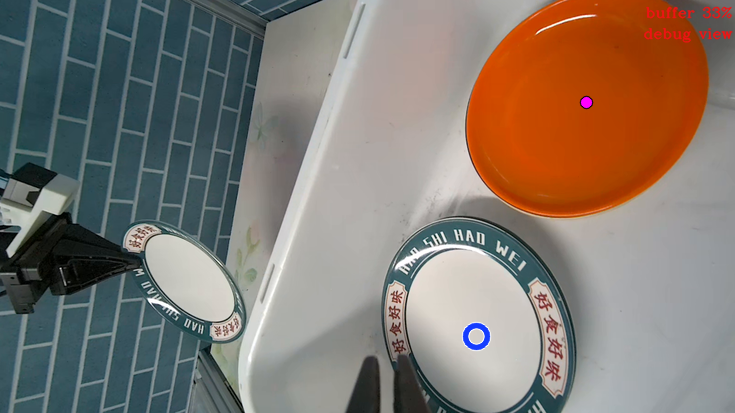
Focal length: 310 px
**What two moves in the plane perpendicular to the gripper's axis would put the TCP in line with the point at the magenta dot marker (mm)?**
right by 153 and up by 42

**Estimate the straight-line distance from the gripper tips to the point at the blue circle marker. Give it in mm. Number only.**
225

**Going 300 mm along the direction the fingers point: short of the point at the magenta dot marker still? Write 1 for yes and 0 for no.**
0

